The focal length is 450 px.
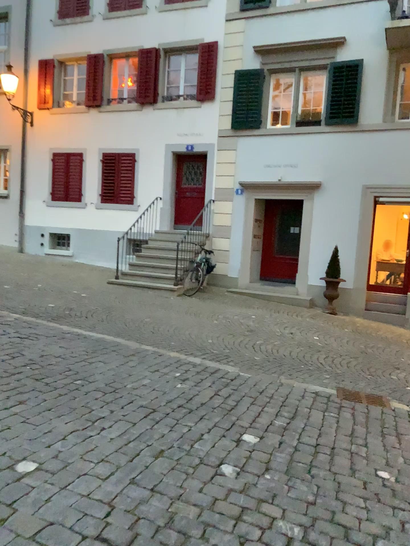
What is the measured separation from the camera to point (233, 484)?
104 inches

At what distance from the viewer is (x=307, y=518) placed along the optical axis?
2404mm

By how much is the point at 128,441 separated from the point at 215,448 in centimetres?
60

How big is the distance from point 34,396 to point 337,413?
8.80 feet

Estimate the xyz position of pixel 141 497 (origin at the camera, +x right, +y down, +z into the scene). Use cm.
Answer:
(-33, 120, 236)

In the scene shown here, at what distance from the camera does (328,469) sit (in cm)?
301

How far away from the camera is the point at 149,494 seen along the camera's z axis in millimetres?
2393

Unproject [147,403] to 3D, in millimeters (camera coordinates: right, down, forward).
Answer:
(-476, 1141, 3793)

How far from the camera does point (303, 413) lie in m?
4.09

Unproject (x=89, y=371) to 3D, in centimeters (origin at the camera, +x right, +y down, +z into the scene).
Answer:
(-111, 101, 439)

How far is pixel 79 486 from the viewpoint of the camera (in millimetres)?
2375

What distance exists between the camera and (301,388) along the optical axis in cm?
490

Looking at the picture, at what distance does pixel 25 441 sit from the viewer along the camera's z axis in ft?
9.16

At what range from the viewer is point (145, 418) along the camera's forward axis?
11.3 ft
